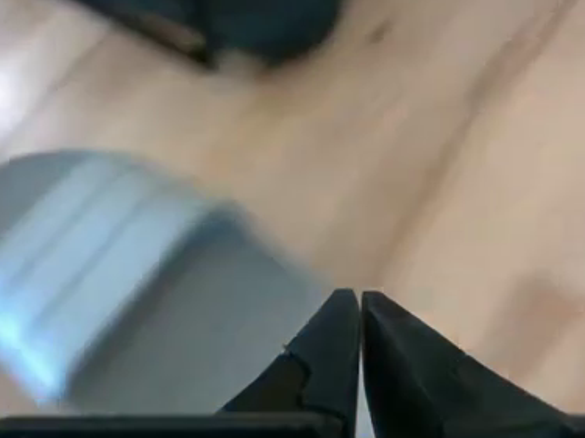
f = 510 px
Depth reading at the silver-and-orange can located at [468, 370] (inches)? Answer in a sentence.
No silver-and-orange can in view, so I can't say.

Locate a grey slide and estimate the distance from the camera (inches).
[106, 281], 7.4 inches

